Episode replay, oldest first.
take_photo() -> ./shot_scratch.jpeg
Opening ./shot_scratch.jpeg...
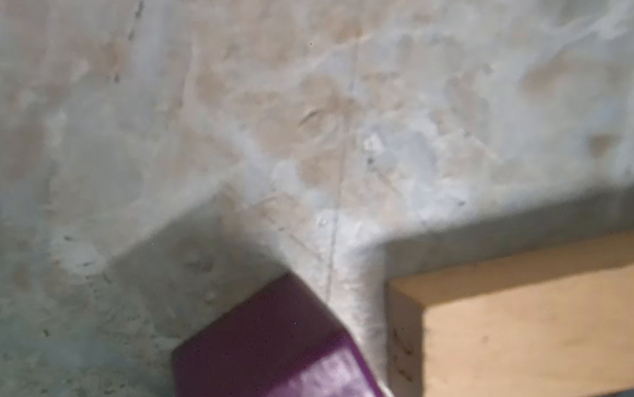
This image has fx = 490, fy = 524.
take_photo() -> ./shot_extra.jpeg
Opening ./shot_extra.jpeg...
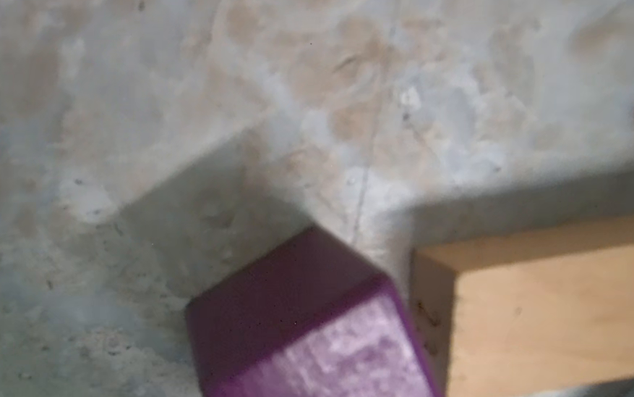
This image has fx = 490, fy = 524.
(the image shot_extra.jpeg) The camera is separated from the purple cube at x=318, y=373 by 0.07 metres.
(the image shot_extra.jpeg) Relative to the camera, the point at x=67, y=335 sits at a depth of 0.08 metres.
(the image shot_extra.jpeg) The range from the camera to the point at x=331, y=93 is 0.09 metres.
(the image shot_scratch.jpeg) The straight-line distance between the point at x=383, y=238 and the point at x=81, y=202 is 0.06 metres.
